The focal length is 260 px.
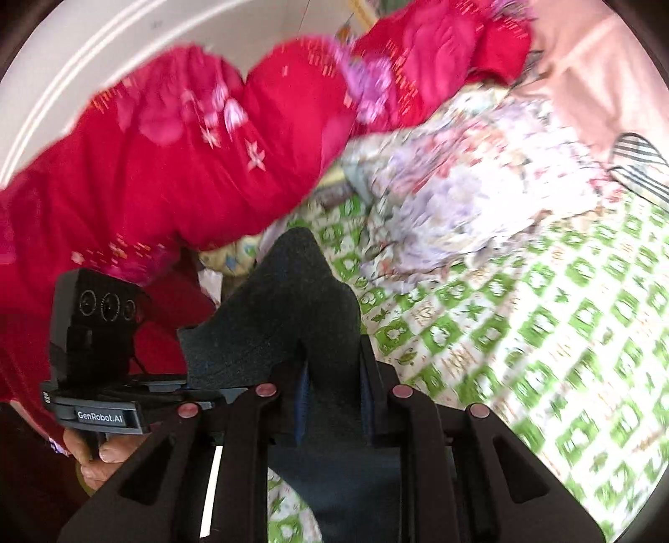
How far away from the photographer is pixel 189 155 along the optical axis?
0.230 meters

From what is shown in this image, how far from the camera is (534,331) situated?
204mm

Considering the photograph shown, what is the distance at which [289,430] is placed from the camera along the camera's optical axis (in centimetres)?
6.6

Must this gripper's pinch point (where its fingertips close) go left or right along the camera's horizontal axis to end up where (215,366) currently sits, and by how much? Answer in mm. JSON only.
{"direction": "left", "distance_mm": 73}

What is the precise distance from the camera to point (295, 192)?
0.271m

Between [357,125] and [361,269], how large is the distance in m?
0.219

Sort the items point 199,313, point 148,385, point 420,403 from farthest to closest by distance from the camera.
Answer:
point 199,313, point 148,385, point 420,403

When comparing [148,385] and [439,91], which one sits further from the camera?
[439,91]

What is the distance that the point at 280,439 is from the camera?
0.067m

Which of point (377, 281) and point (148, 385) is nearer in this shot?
point (148, 385)

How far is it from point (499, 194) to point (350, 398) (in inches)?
12.90

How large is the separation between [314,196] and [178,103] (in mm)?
259

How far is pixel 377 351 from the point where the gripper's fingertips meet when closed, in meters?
0.184

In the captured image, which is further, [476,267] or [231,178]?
[476,267]

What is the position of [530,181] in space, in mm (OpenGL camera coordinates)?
(286, 135, -268)

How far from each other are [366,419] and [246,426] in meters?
0.038

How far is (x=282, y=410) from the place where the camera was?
7.5 cm

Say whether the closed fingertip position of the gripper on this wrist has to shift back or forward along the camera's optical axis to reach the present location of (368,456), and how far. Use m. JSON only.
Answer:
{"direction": "back", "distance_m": 0.024}

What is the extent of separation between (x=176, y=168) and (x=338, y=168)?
234 mm

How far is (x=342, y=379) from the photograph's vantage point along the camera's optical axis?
0.114m

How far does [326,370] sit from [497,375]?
19.5cm

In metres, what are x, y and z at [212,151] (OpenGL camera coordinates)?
(-0.132, 0.138, -0.239)

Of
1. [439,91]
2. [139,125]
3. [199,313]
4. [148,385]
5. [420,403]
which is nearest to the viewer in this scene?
[420,403]

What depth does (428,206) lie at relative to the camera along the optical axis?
32.2 centimetres

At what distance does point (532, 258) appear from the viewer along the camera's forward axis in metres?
0.257

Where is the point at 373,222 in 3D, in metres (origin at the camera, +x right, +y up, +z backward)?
(0.067, 0.085, -0.402)

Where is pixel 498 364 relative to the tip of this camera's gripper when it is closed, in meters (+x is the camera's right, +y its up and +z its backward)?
(0.167, -0.054, -0.079)
